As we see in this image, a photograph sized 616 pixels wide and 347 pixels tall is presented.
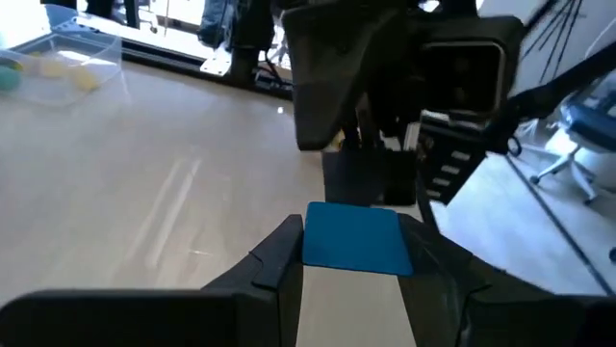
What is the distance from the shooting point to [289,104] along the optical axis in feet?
2.198

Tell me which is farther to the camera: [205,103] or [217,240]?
[205,103]

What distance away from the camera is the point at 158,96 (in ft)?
1.880

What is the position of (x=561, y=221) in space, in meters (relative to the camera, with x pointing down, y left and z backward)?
(0.299, -1.701, -2.088)

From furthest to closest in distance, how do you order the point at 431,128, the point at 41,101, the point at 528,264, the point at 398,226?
the point at 528,264 > the point at 431,128 > the point at 41,101 > the point at 398,226

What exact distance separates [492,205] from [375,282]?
6.500 feet

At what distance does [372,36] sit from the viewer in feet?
0.455

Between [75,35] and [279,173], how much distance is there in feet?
1.673

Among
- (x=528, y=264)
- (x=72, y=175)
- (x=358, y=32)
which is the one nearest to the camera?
(x=358, y=32)

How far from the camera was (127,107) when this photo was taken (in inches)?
20.69

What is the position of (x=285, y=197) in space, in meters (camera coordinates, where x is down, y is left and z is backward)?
(0.030, 0.037, -0.461)

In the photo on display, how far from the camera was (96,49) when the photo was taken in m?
0.607

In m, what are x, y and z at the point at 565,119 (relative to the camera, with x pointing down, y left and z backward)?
(-0.418, -1.839, -2.225)

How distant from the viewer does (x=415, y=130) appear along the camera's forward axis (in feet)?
0.640

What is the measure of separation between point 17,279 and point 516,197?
255.2cm

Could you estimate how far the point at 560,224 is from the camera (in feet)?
6.756

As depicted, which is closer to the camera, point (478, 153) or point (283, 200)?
point (283, 200)

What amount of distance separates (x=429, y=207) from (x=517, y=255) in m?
1.569

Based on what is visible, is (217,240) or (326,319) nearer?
(326,319)

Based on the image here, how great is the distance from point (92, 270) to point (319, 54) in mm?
319

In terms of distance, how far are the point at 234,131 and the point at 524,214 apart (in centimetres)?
217.1

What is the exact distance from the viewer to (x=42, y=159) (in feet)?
1.311

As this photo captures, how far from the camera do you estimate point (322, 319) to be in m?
0.335
